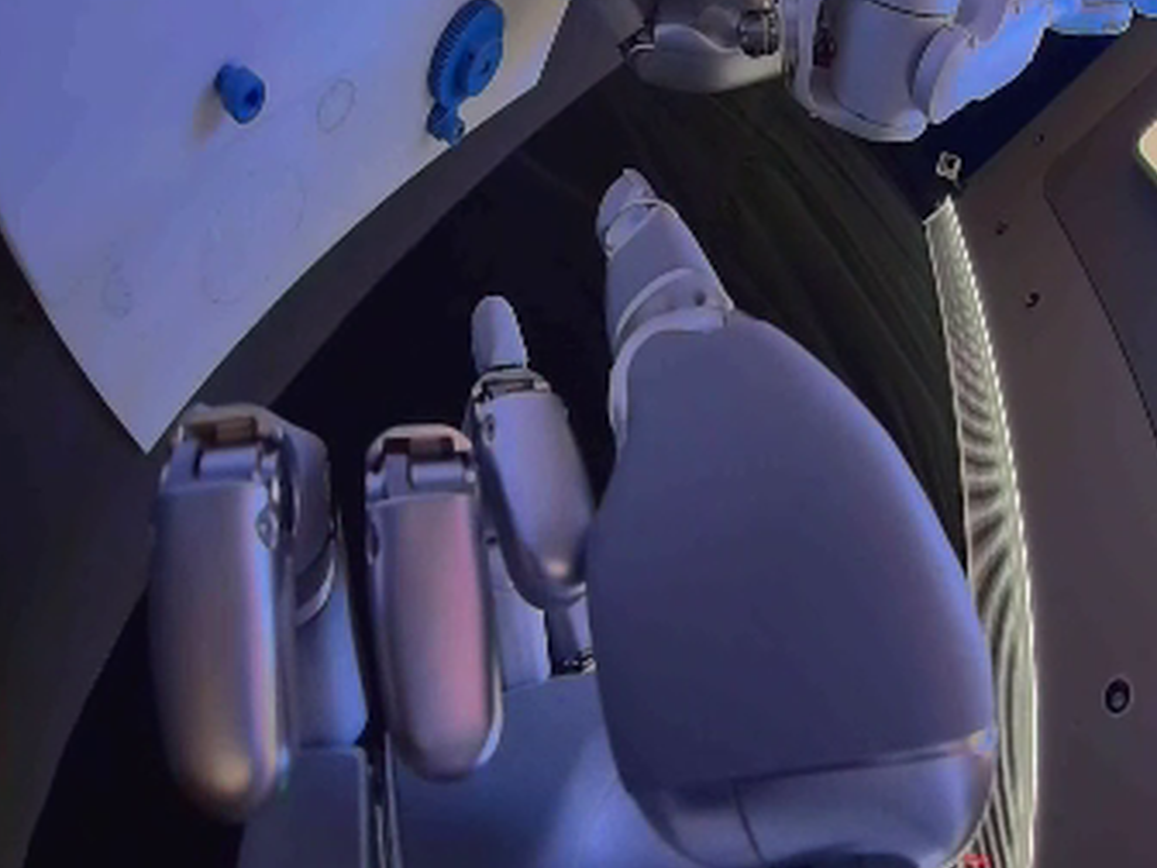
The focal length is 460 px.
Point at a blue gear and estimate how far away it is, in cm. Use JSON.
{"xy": [463, 63], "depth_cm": 23.8}
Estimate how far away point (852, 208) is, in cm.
178.1
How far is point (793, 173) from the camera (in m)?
1.504
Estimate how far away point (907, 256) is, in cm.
208.5
